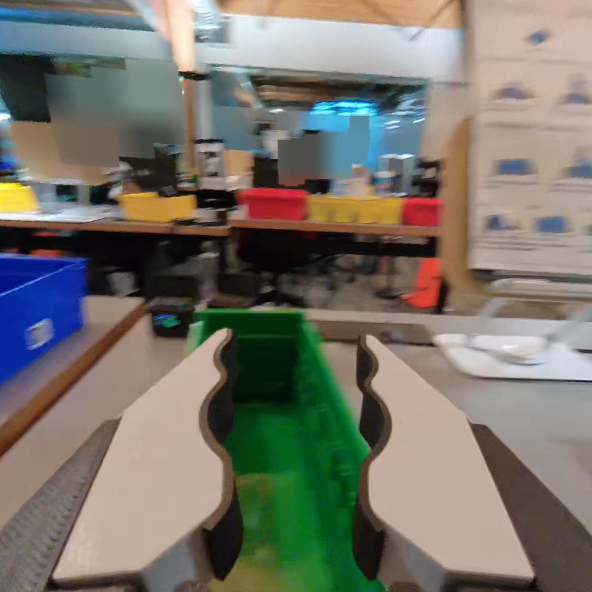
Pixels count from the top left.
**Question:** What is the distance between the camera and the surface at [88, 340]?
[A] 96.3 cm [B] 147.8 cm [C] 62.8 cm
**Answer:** C

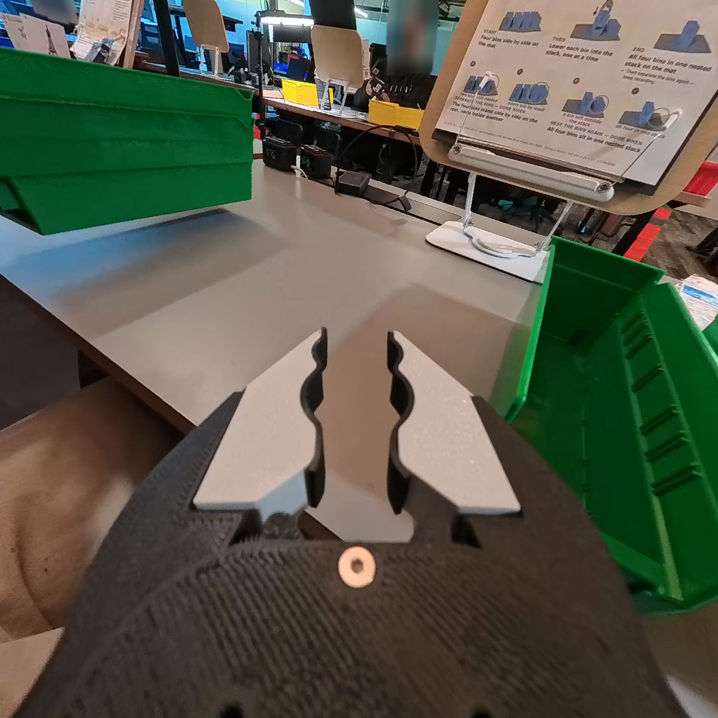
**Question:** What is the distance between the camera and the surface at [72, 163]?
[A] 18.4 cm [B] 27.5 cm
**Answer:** B

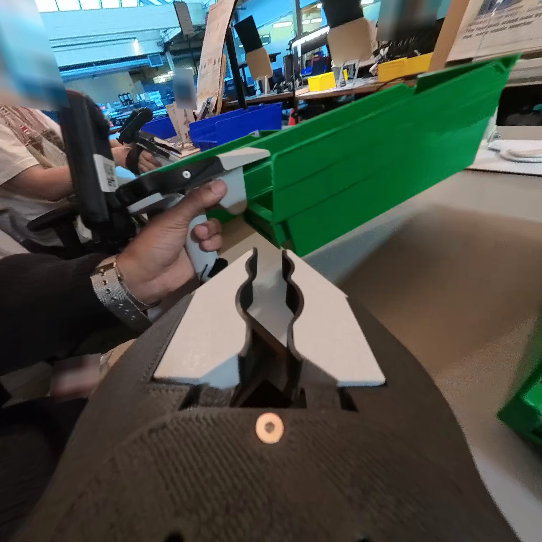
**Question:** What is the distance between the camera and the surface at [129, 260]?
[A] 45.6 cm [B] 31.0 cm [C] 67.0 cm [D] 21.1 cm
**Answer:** D

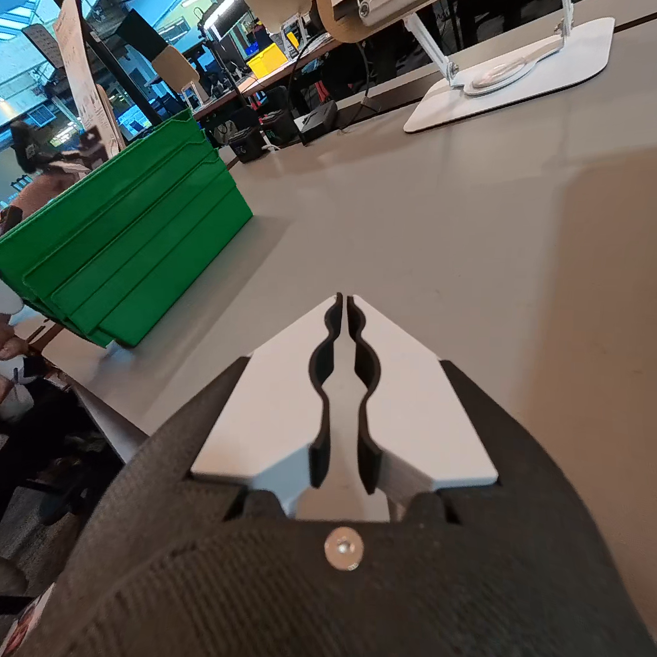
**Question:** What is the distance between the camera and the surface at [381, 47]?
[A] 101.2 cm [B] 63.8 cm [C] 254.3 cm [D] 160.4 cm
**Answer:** D

